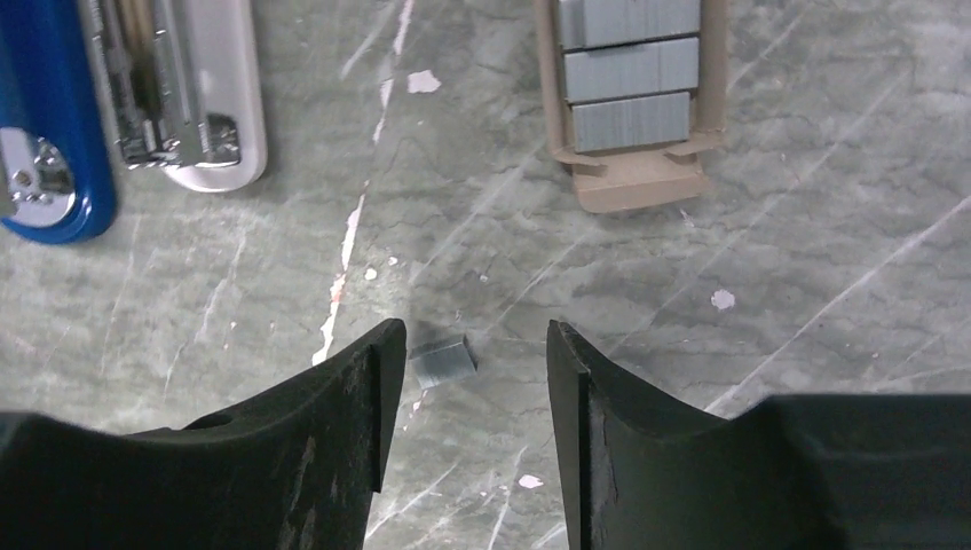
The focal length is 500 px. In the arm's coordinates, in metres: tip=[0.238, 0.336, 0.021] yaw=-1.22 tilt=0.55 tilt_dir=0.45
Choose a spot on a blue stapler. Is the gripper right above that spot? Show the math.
Blue stapler: at (129, 77)
Spot straight below the gripper: (479, 317)
Error right in the image ≈ -0.078 m
Error up in the image ≈ 0.071 m
Image right, in the arm's axes = (cos(yaw), sin(yaw)) = (cos(-1.22), sin(-1.22)) = (0.344, -0.939)
Image up, in the arm's axes = (-sin(yaw), cos(yaw)) = (0.939, 0.344)
Move = error right × image right + error up × image up = -0.078 × (0.344, -0.939) + 0.071 × (0.939, 0.344) = (0.040, 0.098) m
Target = tip + move = (0.238, 0.336) + (0.040, 0.098) = (0.278, 0.434) m
Distance to move = √(0.040² + 0.098²) = 0.106 m
Lined up (within 0.02 m)? 0.106 ≥ 0.02, so no
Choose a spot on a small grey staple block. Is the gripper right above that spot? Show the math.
Small grey staple block: at (645, 120)
Spot straight below the gripper: (479, 317)
Error right in the image ≈ 0.046 m
Error up in the image ≈ 0.061 m
Image right, in the arm's axes = (cos(yaw), sin(yaw)) = (cos(-1.22), sin(-1.22)) = (0.344, -0.939)
Image up, in the arm's axes = (-sin(yaw), cos(yaw)) = (0.939, 0.344)
Move = error right × image right + error up × image up = 0.046 × (0.344, -0.939) + 0.061 × (0.939, 0.344) = (0.073, -0.022) m
Target = tip + move = (0.238, 0.336) + (0.073, -0.022) = (0.311, 0.314) m
Distance to move = √(0.073² + (-0.022)²) = 0.076 m
Lined up (within 0.02 m)? 0.076 ≥ 0.02, so no
